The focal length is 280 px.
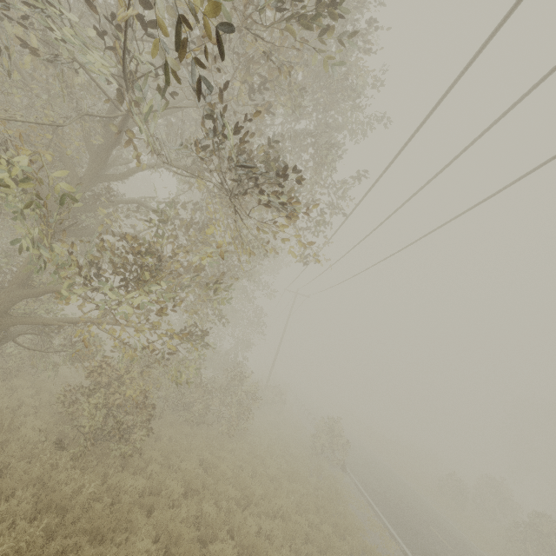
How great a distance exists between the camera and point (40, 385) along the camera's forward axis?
10164mm

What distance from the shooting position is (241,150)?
14.5 feet

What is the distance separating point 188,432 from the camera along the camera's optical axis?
12727mm

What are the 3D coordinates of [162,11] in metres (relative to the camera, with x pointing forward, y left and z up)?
(1.97, 0.82, 1.89)

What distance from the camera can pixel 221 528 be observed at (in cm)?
791

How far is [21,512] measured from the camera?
219 inches

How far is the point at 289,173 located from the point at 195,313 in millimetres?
3931

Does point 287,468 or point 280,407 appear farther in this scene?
point 280,407

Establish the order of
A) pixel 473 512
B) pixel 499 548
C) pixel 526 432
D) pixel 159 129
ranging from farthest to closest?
1. pixel 526 432
2. pixel 473 512
3. pixel 499 548
4. pixel 159 129

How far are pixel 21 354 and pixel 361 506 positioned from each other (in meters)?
17.2

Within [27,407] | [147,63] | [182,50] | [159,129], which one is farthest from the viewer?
[159,129]

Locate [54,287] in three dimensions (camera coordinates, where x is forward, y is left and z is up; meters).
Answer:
(6.66, 5.36, -0.22)

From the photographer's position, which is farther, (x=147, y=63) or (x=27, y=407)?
(x=27, y=407)

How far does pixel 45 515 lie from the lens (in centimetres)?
580

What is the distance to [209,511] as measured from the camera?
8.06 m

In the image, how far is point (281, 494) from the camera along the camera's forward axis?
11.0m

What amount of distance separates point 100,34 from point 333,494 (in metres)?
16.6

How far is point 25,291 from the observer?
21.6ft

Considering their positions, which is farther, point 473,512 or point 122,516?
point 473,512

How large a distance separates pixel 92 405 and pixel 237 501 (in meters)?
6.02
